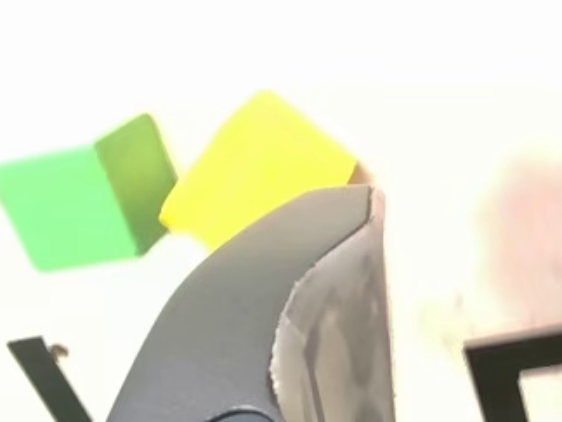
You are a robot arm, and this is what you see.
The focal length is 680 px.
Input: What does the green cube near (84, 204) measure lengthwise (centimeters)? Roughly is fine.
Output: 5
